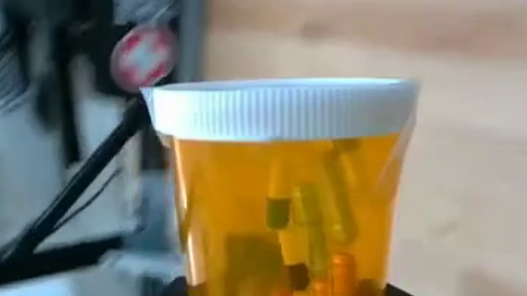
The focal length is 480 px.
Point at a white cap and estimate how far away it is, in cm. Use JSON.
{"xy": [298, 108], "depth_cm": 7.3}
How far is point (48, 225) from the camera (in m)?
0.66
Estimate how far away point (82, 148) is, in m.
1.00
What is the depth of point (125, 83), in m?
0.55
